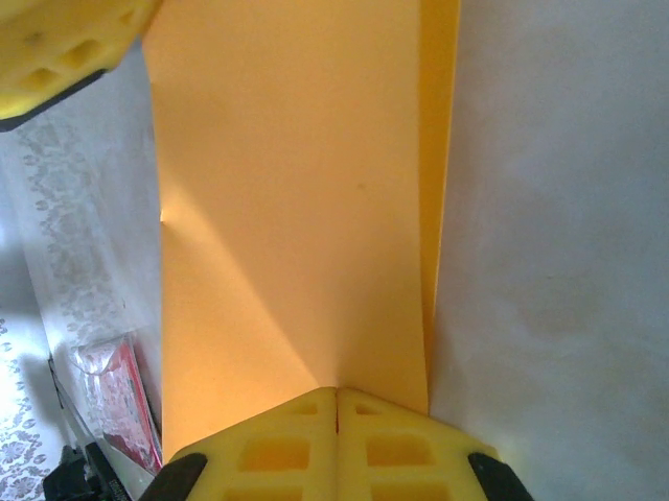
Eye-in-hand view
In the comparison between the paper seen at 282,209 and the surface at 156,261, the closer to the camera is the paper seen at 282,209.
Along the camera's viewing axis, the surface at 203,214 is 4.6 inches out.
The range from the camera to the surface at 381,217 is 2.8 inches.
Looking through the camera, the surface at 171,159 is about 4.9 inches away.
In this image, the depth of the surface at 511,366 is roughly 2.4 inches.
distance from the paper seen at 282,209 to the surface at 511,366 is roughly 2.2 inches
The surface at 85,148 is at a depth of 7.7 inches.
